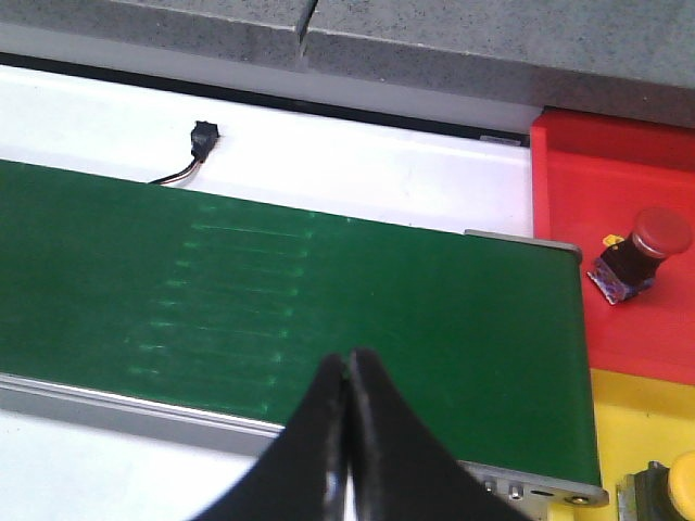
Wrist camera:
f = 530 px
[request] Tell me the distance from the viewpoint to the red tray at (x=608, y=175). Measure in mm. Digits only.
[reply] 499
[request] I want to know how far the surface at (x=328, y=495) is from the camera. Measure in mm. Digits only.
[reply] 65
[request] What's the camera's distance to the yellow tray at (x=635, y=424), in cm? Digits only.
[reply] 36.2
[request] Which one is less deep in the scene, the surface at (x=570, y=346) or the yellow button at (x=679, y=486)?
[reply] yellow button at (x=679, y=486)
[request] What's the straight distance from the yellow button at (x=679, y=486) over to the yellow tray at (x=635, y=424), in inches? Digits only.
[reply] 3.8
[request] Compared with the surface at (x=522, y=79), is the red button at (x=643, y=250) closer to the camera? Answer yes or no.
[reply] yes
